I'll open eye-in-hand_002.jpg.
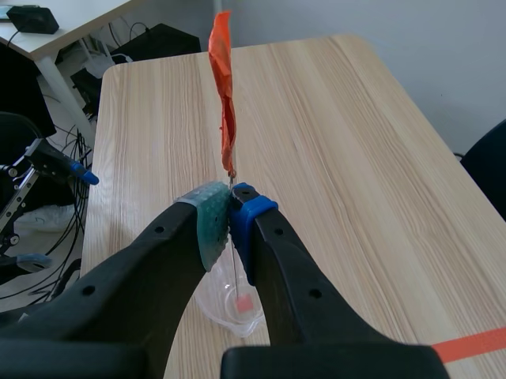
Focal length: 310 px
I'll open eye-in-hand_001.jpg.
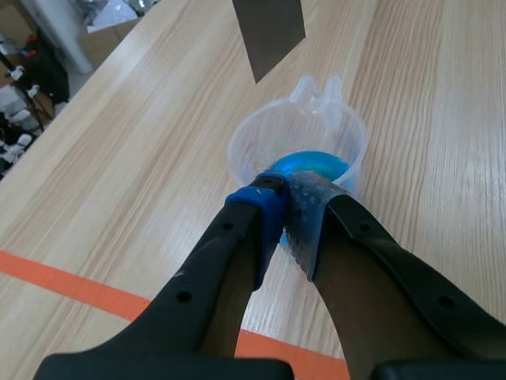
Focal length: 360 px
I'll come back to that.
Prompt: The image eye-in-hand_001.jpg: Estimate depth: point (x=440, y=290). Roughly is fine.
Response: 67 mm, roughly.

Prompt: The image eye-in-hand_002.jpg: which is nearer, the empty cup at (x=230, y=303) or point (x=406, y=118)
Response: I'd say the empty cup at (x=230, y=303).

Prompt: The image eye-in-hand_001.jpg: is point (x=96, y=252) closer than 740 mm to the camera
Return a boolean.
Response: true

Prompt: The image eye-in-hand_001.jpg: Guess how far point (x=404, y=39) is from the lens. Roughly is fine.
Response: Roughly 415 mm.

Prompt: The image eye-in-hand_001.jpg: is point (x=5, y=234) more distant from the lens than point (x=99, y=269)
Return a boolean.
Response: true

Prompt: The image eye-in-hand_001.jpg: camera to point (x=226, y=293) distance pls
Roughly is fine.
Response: The depth is 74 mm.

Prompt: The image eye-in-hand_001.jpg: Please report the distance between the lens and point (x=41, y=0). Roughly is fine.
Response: Looks like 1973 mm.

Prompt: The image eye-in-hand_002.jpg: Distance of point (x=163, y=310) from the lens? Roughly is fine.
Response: Looks like 85 mm.

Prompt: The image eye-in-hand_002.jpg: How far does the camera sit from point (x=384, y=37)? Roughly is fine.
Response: It's roughly 922 mm from the lens.

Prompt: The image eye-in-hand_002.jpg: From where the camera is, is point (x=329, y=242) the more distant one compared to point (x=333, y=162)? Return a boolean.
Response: false

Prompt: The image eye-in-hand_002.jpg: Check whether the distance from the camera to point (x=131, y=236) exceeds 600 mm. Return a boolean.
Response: false

